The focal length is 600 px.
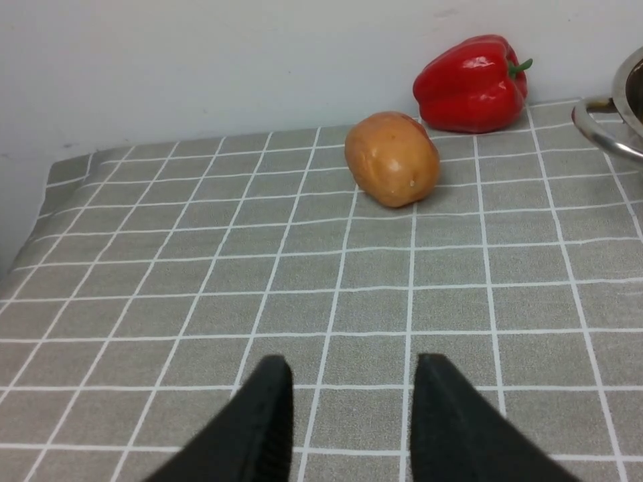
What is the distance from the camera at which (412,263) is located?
38.8 cm

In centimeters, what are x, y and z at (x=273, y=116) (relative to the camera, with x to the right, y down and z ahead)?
(-4.6, -11.9, 58.2)

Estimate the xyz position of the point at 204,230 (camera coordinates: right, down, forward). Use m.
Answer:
(-0.088, -0.008, 0.459)

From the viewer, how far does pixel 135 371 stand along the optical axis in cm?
35.3

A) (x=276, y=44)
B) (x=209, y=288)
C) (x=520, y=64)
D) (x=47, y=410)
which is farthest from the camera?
(x=276, y=44)

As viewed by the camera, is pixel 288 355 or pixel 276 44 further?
pixel 276 44

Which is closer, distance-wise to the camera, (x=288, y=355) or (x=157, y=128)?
(x=288, y=355)

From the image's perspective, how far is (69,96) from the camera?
59.3 cm

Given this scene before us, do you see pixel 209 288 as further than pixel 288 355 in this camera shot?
Yes

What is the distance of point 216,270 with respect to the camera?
1.373 ft

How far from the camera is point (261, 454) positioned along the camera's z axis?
0.08 m

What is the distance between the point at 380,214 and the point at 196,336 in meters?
0.16

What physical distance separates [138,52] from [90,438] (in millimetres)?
364

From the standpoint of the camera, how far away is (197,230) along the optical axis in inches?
18.15

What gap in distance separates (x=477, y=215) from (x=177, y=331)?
214 millimetres

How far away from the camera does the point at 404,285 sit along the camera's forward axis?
1.220ft

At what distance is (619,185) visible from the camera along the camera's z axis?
416 millimetres

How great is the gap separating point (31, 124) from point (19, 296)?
254 millimetres

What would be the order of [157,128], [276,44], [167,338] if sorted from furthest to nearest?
1. [157,128]
2. [276,44]
3. [167,338]

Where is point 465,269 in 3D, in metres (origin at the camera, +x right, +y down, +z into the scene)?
(0.090, 0.018, 0.375)

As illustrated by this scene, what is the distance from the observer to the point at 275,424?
0.301 feet

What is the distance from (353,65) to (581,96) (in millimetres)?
204

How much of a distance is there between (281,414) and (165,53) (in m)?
0.52
